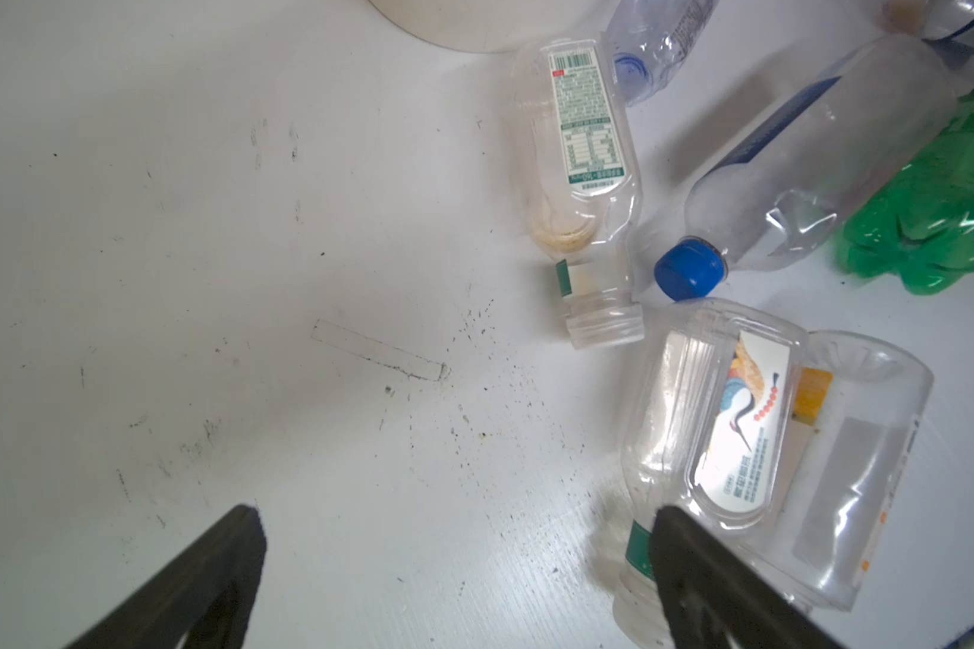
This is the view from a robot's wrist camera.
**Question:** In the camera view, is neither 'the gripper is left of the white bottle @ 572,148' nor 'the white bottle @ 572,148 is right of the gripper' false? Answer in JSON.
**Answer:** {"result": "yes"}

**Question:** If the two vertical halves of the frame changed places, would the green bottle @ 929,230 be found to the left of the centre line? Answer in JSON.
**Answer:** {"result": "yes"}

**Question:** An arrow in the image starts at the white bottle @ 572,148 and ends at the green bottle @ 929,230. Ignoring vertical movement, which way does it point, left or right? Answer in JSON.
**Answer:** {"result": "right"}

